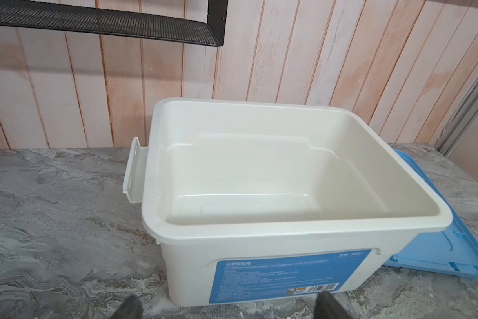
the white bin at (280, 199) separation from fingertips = 42.2 cm
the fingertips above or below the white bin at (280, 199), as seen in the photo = below
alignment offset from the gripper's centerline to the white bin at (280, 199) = right by 10.7 cm / down by 20.6 cm
